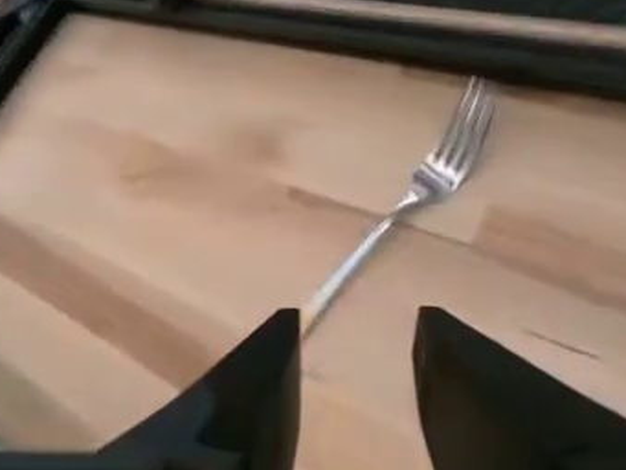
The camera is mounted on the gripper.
Operator: Camera distance of pixel (x=300, y=300)?
Robot: About 31.8 cm
Operator: distance pixel (x=210, y=177) and pixel (x=300, y=300)
Robot: About 11.4 cm
Operator: Tell me the distance from the viewpoint to pixel (x=98, y=364).
Robot: About 35.2 cm
Operator: How far is pixel (x=404, y=85) to pixel (x=301, y=87)?
Robot: About 7.0 cm
Operator: What's the camera depth reading for pixel (x=404, y=85)?
Robot: About 35.4 cm
Operator: How far does pixel (x=210, y=177) lie from the point of view of this shot?
Robot: About 38.4 cm
Operator: Of pixel (x=13, y=296) and pixel (x=570, y=175), which sits deeper in the scene?
Robot: Pixel (x=13, y=296)
Operator: Report the depth value at pixel (x=301, y=87).
Robot: About 38.6 cm
